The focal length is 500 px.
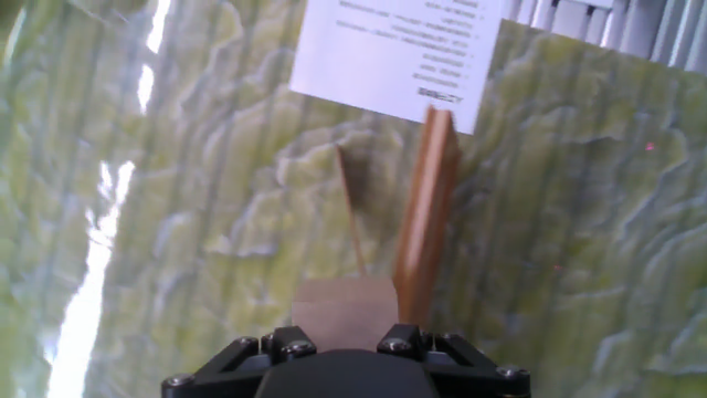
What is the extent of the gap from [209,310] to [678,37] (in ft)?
1.970

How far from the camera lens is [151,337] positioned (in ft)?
1.851

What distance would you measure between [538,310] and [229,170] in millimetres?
378

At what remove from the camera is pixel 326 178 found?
0.554 meters

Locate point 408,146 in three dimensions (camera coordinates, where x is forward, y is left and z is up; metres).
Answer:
(0.552, -0.057, 0.053)

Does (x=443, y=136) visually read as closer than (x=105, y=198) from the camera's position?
Yes

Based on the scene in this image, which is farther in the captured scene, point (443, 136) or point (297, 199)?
point (297, 199)

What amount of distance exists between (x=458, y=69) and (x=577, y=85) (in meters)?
0.130

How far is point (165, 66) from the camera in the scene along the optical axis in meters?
0.549

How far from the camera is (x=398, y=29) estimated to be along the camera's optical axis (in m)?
0.546

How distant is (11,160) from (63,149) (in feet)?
0.197

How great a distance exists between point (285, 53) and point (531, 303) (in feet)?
1.275

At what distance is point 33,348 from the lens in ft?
1.857

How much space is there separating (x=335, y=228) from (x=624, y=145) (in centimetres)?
33.1

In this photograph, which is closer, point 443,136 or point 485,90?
point 443,136

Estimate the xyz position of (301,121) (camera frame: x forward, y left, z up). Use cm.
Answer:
(55.1, 6.2, 8.1)

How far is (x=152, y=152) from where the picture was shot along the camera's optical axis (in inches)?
21.79

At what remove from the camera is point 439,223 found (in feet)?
1.755

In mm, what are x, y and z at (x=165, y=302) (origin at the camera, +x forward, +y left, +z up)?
(562, 215, -121)

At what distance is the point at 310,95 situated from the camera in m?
0.550

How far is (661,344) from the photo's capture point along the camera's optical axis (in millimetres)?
560
